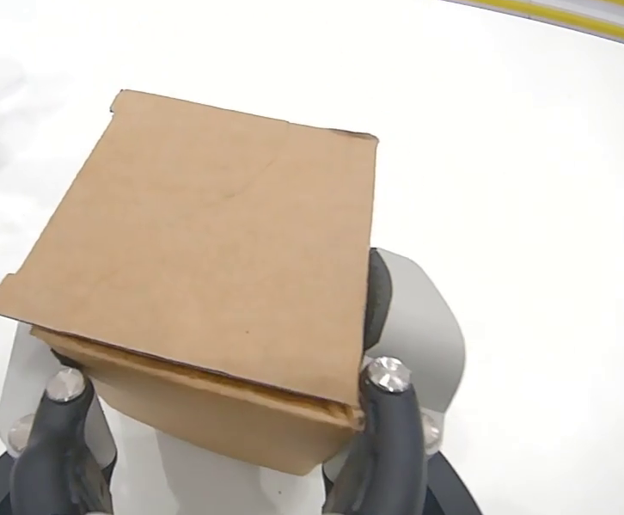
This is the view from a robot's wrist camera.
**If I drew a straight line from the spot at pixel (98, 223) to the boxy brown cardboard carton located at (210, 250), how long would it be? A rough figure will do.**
Around 28mm

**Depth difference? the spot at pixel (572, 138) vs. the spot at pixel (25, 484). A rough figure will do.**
Around 229mm

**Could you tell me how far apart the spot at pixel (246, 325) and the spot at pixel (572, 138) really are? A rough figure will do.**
Around 288mm

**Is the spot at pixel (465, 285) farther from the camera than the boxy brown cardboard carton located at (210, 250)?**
Yes

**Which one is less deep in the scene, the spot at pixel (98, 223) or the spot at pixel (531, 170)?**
The spot at pixel (98, 223)

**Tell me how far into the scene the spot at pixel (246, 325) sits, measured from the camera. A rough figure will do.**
Around 84mm

